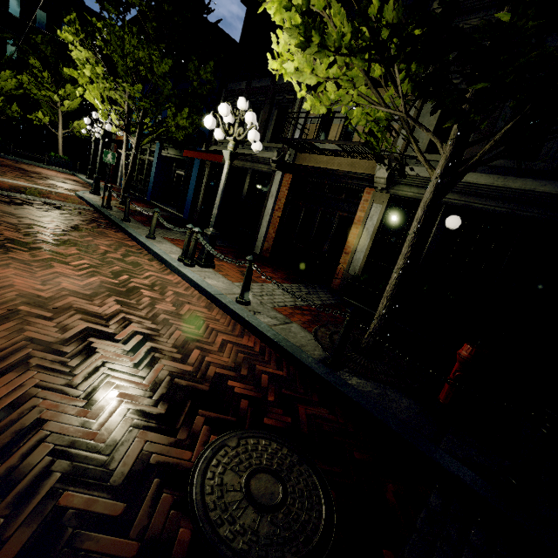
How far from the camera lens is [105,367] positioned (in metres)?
2.66

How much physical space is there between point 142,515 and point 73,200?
40.5 ft

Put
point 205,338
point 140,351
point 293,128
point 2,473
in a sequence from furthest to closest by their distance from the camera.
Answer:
point 293,128 → point 205,338 → point 140,351 → point 2,473

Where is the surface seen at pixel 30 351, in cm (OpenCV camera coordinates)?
(-229, 67, 257)

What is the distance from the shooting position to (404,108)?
11.9ft

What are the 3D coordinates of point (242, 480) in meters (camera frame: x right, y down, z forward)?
(-0.26, 1.43, 1.97)

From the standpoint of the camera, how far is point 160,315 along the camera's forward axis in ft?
13.1

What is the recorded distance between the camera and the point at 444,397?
312 centimetres

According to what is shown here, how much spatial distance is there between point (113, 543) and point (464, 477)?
270 centimetres

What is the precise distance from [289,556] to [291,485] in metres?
0.45

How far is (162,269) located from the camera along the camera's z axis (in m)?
5.92

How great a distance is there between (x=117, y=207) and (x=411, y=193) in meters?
11.0

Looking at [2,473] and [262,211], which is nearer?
[2,473]

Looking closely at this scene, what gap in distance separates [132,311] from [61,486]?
245cm

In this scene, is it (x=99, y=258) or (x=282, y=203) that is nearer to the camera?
(x=99, y=258)

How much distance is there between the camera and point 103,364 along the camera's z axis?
2.70 metres

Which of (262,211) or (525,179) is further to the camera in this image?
(262,211)

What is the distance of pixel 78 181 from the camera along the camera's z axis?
17.5m

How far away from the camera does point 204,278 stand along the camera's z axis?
571 cm

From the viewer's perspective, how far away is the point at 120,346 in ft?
9.94

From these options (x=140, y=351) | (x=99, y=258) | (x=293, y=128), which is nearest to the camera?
(x=140, y=351)

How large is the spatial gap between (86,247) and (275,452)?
5798 mm

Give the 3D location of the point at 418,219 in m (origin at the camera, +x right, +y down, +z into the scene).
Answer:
(1.99, -0.85, 3.97)
